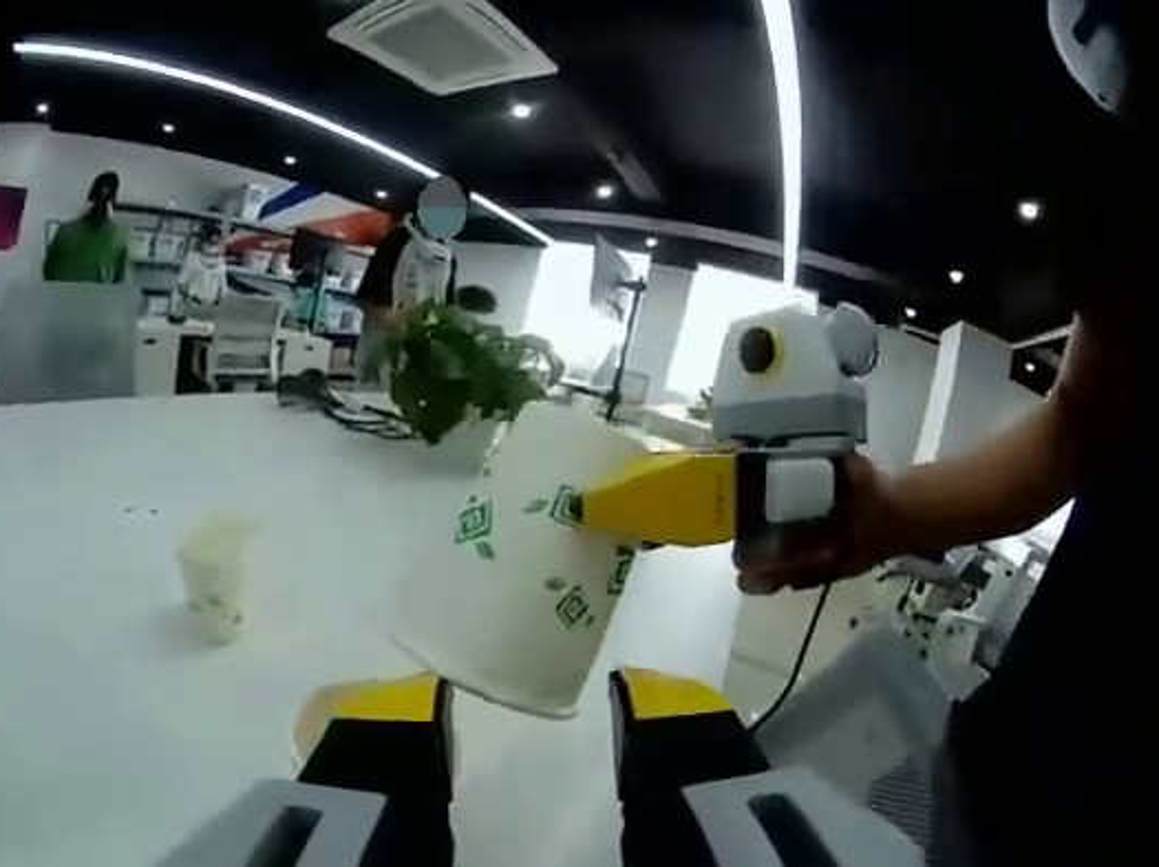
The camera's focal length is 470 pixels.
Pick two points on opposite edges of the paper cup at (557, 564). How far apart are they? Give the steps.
True size ≈ 5.4 cm
Edge pixels: (454, 523), (622, 590)
Size in the image = √((622 - 454)² + (590 - 523)²) = 181 px
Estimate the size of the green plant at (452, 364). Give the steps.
True size ≈ 29.6 cm
Edge pixels: (390, 385), (539, 337)
Size in the image = √((539 - 390)² + (385 - 337)²) = 157 px
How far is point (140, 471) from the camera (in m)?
0.50
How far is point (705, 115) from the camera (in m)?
2.63
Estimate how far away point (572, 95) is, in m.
2.82
